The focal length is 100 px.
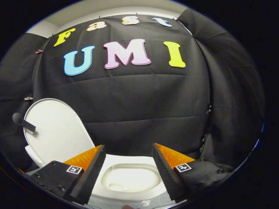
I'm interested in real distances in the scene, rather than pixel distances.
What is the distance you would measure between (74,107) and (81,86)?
21.3 cm

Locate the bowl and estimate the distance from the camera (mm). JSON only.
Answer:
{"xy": [129, 178], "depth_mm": 367}

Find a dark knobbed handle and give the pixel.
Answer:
[23,122]

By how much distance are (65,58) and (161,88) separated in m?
0.97

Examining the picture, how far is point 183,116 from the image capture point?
2.455 feet

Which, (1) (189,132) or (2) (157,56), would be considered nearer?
(2) (157,56)

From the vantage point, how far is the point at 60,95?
25.27 inches

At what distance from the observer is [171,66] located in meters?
0.71

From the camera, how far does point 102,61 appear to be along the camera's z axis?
26.28 inches

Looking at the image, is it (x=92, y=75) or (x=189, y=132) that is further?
(x=189, y=132)

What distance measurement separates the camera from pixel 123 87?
69.9 centimetres

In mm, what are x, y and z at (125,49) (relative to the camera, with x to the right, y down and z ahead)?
(-104, -534, 665)

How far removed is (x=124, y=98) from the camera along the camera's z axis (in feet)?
2.31

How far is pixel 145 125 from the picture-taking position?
2.391 feet

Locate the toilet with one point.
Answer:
(129, 190)

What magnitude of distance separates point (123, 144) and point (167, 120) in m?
0.44

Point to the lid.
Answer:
[56,132]

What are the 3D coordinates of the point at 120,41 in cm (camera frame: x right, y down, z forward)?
(-14.9, -65.7, 65.4)

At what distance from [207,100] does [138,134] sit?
0.74 metres

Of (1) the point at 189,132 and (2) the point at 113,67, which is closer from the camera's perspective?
(2) the point at 113,67

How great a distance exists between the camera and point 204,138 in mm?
808
